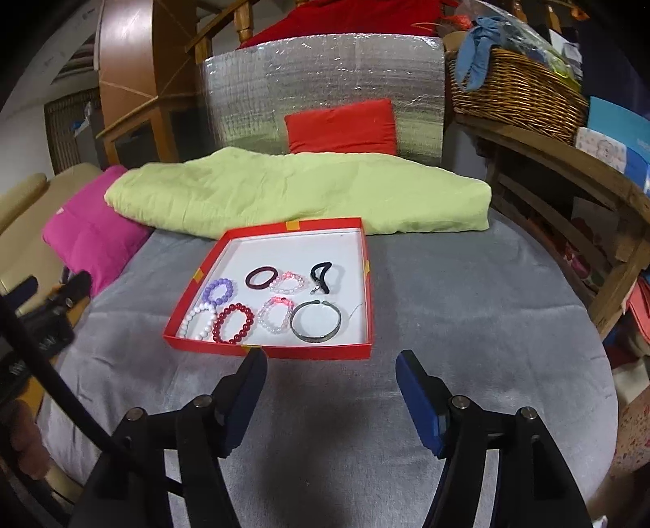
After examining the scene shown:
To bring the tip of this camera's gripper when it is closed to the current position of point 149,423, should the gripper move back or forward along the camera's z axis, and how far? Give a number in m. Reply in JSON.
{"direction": "back", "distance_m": 0.070}

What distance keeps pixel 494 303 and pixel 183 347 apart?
1.415 ft

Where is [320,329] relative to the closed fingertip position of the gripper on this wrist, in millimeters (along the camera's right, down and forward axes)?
(-11, 15, 164)

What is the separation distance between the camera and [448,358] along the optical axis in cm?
25.1

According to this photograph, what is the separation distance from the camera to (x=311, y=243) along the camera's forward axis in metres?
0.43

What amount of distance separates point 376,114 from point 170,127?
2.619 ft

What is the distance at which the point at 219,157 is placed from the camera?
0.65m

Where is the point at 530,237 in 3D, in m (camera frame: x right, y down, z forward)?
(0.463, -0.112, 0.428)

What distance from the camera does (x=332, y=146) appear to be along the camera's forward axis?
0.80 m

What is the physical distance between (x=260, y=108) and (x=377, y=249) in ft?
2.75

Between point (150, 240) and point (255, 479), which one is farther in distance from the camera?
point (150, 240)

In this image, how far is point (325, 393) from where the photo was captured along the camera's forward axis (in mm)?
233

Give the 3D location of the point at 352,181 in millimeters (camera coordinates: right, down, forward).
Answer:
(48, -218, 486)

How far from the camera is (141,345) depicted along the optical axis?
28.8 centimetres

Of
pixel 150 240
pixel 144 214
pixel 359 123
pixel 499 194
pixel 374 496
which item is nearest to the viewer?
pixel 374 496

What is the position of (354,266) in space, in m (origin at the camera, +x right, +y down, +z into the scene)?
(0.038, -0.029, 0.375)

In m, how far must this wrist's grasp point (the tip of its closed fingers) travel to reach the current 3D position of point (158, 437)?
0.09

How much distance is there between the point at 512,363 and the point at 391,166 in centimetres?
44.2

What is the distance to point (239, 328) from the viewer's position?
30.0cm

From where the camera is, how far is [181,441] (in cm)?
5.2

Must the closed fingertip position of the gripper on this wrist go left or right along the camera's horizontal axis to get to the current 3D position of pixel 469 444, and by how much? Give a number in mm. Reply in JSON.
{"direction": "right", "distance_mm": 39}

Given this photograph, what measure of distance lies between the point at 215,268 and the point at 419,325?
0.34 metres

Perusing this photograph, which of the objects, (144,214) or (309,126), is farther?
(309,126)

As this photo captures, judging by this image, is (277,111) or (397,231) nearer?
(397,231)

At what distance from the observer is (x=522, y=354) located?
23.5 centimetres

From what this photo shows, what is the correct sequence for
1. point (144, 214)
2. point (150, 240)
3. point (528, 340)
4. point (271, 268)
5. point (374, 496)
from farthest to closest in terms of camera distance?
1. point (150, 240)
2. point (144, 214)
3. point (271, 268)
4. point (528, 340)
5. point (374, 496)

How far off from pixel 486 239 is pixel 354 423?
17.02 inches
